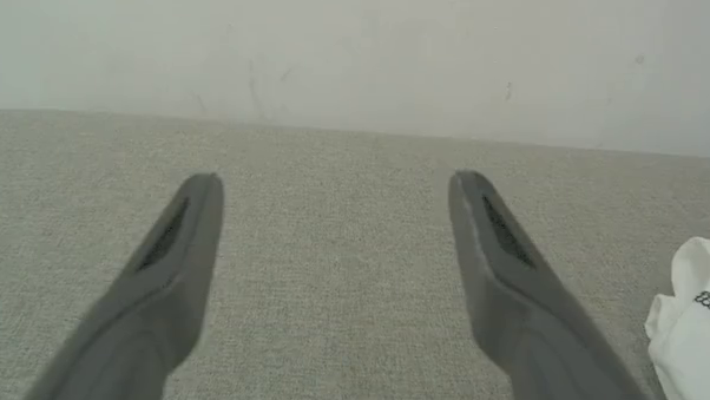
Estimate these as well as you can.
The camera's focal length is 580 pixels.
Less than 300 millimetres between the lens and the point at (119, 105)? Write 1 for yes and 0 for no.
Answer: 0
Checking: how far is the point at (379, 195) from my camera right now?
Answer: 36.4 centimetres
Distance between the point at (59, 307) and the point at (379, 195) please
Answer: 18.1 centimetres
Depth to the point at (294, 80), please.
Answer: 59.0 centimetres
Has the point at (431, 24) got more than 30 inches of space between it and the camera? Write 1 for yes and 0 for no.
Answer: 0
